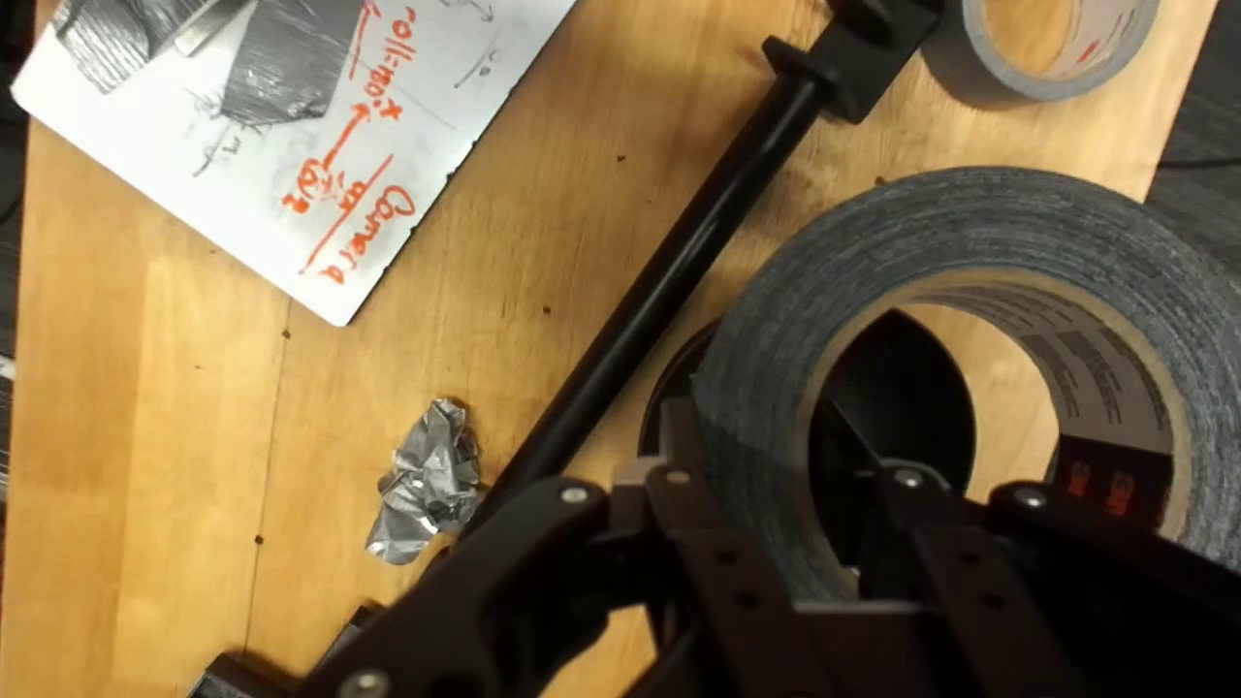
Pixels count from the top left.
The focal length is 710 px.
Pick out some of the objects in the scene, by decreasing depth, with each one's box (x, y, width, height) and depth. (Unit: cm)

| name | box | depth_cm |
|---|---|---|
| small whiteboard | [13, 0, 561, 326] | 38.0 |
| crumpled silver foil | [366, 398, 115, 166] | 36.9 |
| gray duct tape roll | [922, 0, 237, 108] | 35.6 |
| black metal rod | [462, 74, 361, 462] | 35.2 |
| gray duct tape roll | [694, 168, 547, 432] | 14.3 |

